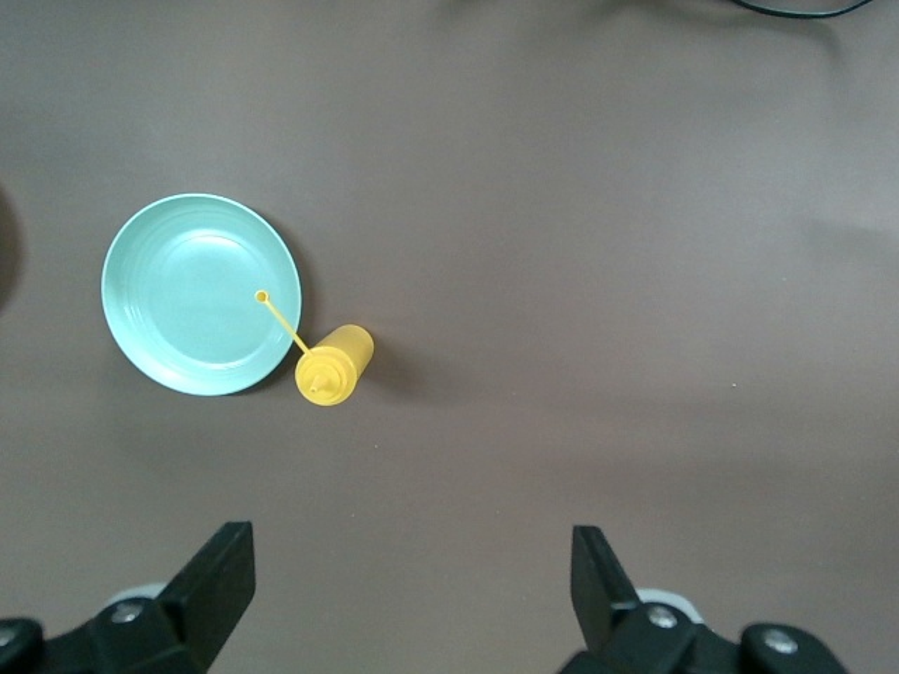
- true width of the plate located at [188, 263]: 20 cm
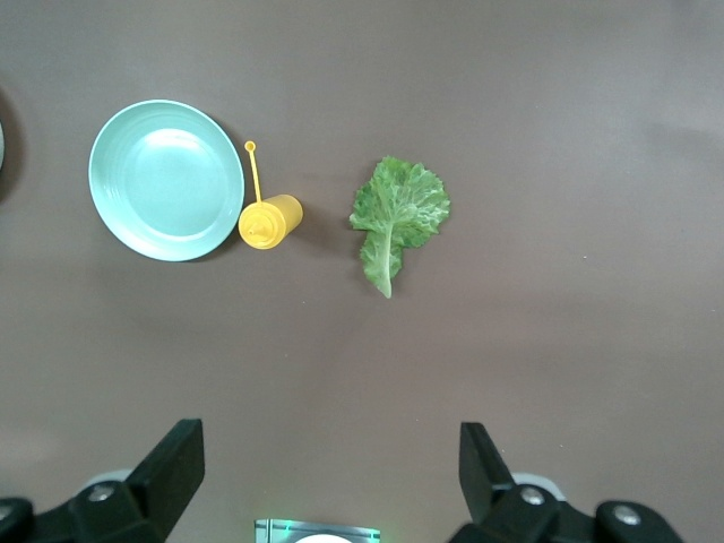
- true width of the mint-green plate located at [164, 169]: 19 cm
